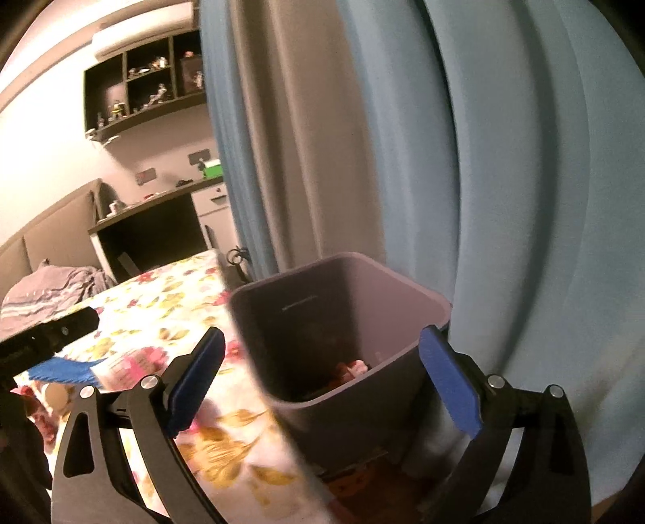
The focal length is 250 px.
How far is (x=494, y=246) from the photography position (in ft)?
0.548

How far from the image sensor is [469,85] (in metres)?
0.120

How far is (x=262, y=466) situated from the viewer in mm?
159

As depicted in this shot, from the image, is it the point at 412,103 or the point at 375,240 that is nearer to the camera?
the point at 412,103

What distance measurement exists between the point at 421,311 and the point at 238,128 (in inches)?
20.57

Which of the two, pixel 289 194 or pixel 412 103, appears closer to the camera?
pixel 412 103

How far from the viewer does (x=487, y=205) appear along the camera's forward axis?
0.524ft

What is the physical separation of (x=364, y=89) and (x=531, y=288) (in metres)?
0.306

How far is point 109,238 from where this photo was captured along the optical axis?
44.74 inches

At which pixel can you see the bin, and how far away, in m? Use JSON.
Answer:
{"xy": [403, 282], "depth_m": 0.322}

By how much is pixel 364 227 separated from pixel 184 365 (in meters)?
0.349

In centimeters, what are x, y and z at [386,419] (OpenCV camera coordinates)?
(8.4, 19.9, 26.8)

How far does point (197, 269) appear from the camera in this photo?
549 millimetres

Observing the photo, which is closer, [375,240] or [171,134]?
[375,240]

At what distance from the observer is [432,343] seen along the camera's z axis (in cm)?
9.3

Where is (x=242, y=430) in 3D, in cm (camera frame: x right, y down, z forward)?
(-7.7, 16.1, 19.4)

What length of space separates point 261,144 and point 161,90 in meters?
1.546

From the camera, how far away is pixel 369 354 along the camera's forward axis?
466 mm
